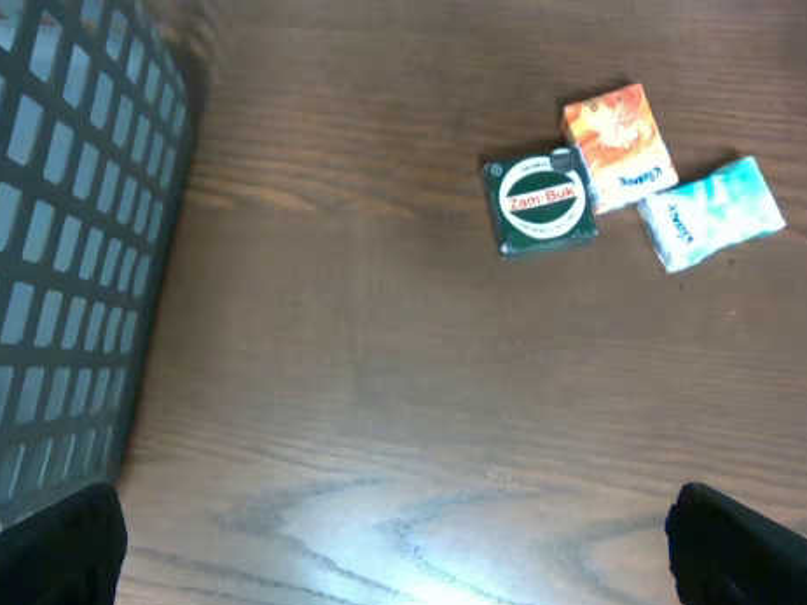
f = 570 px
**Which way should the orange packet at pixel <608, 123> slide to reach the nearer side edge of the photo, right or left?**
Right.

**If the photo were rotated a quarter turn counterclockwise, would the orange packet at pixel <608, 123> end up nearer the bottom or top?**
Top.

